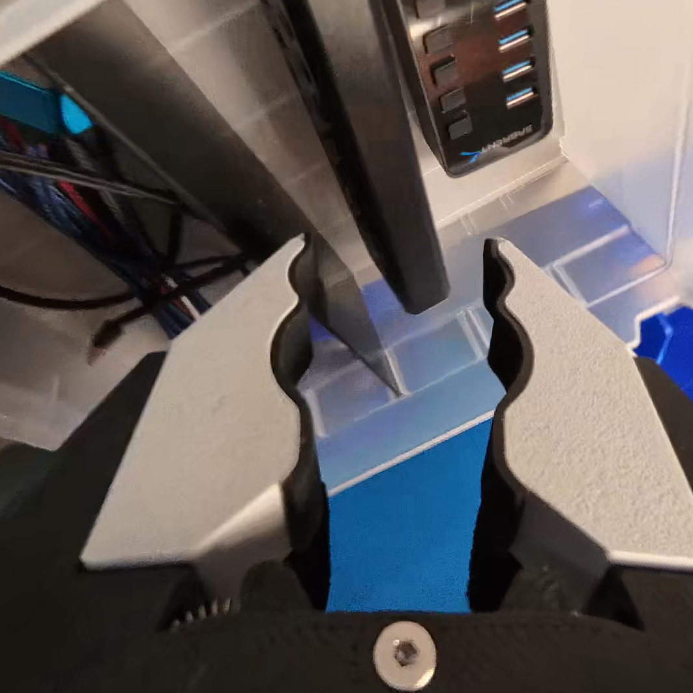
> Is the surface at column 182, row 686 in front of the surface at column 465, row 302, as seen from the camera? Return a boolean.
True
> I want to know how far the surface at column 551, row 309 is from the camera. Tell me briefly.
Depth: 0.103 metres.
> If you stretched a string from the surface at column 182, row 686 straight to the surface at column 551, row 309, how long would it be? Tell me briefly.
Around 0.085 metres, point to point.
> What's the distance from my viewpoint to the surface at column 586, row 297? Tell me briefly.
Roughly 0.233 metres.
